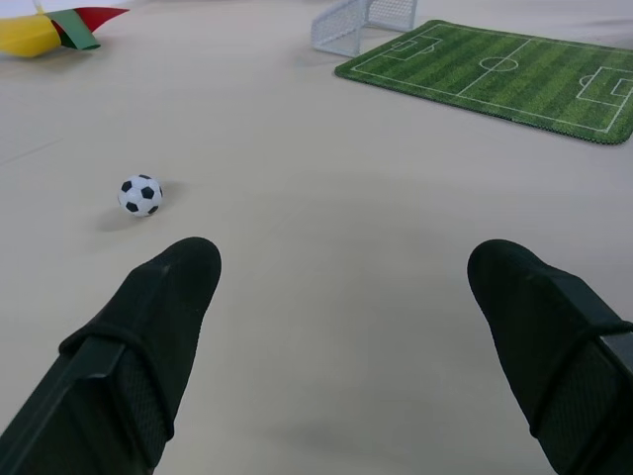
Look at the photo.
For someone opposite the camera, to bring the soccer ball closer to the goal, should I say move it to your right or left? left
After the goal and the soccer ball trade places, the goal ends up on which side of where it started in the image, left or right? left
Ranked by vertical place in the image, with rank 1 nearest the top edge, which of the soccer ball or the goal has the higher-numbered rank? the soccer ball
If a horizontal line swept up the image from its bottom edge, which would it touch first, the soccer ball or the goal? the soccer ball
With only the camera's flash lighting them and equally reflective surfaces, which should I tell someone will look dimmer, the soccer ball or the goal? the goal
